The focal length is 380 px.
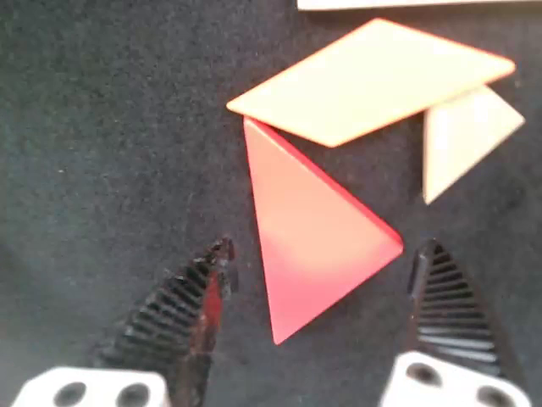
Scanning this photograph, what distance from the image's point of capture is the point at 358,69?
10.4 cm

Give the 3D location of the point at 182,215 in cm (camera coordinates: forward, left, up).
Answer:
(13.9, 3.0, -0.7)

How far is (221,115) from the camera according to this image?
120mm

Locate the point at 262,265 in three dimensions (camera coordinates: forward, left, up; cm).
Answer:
(14.6, 0.1, -2.6)

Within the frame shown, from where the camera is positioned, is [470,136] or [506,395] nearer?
[506,395]

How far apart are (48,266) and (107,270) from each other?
0.94 inches

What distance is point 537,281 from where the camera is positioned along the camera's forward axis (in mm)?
142

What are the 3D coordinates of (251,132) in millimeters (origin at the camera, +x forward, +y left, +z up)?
(116, 5, 20)

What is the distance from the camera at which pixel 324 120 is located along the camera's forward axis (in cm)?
11.2

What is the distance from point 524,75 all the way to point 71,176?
14.6cm

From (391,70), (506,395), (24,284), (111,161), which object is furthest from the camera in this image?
(24,284)

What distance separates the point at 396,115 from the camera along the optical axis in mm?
108

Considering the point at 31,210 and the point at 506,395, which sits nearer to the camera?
the point at 506,395

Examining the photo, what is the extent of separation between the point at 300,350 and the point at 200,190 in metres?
0.085

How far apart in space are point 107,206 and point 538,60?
0.470ft

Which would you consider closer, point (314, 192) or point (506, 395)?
point (506, 395)

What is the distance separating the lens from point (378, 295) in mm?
150

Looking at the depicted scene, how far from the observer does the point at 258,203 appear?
12.6 cm

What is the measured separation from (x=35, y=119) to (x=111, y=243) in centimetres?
5.0

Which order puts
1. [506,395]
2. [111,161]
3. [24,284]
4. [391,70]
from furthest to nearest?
[24,284] → [111,161] → [391,70] → [506,395]

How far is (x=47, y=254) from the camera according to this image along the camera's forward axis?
152 mm

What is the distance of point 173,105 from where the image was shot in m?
0.120

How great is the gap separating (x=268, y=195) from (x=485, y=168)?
7.0 centimetres
